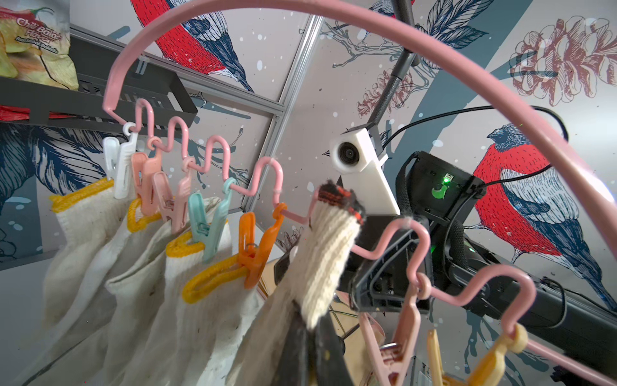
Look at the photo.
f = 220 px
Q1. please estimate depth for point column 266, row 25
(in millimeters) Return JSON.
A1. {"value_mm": 615}

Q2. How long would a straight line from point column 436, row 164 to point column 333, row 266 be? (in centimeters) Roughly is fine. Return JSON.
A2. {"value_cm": 21}

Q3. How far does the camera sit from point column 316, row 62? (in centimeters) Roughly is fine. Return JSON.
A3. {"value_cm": 74}

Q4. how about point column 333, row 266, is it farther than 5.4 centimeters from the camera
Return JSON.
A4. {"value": true}

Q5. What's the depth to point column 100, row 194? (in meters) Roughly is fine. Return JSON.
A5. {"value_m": 0.19}

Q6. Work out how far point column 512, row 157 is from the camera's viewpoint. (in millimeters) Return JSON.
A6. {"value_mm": 507}

